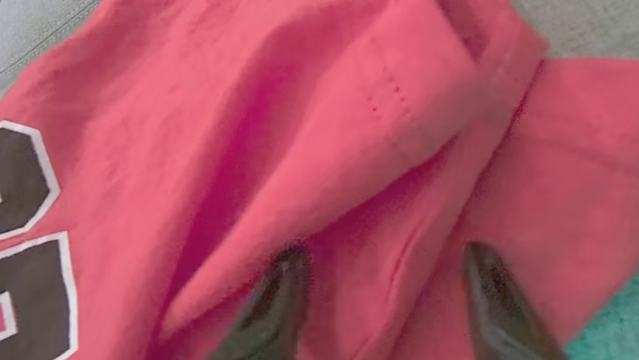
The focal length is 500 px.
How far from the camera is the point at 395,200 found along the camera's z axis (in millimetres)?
103

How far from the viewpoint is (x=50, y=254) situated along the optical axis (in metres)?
0.15

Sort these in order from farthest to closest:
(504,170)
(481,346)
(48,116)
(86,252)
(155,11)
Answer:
1. (155,11)
2. (48,116)
3. (86,252)
4. (504,170)
5. (481,346)

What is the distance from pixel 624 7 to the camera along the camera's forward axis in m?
0.11

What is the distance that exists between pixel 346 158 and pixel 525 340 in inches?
1.80

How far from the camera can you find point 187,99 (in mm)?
165

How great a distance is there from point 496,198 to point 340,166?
3.3 centimetres

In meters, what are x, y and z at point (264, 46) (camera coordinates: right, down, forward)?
(-0.014, -0.035, 0.136)

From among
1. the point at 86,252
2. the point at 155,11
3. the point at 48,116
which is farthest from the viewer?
the point at 155,11

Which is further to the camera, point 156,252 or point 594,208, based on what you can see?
point 156,252

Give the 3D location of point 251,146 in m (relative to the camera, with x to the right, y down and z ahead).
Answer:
(-0.017, -0.008, 0.134)

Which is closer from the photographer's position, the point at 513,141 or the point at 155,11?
the point at 513,141

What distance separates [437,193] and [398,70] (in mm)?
25

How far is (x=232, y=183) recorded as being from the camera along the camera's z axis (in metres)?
0.13

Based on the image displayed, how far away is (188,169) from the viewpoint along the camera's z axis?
0.13 m

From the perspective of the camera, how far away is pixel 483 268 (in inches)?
3.56

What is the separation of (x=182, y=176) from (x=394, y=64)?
0.06 metres

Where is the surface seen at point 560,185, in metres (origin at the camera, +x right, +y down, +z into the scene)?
(0.047, 0.001, 0.093)

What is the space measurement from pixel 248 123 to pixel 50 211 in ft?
0.25

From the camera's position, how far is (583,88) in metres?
0.09

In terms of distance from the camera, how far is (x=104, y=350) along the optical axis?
11.7cm

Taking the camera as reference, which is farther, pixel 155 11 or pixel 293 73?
pixel 155 11
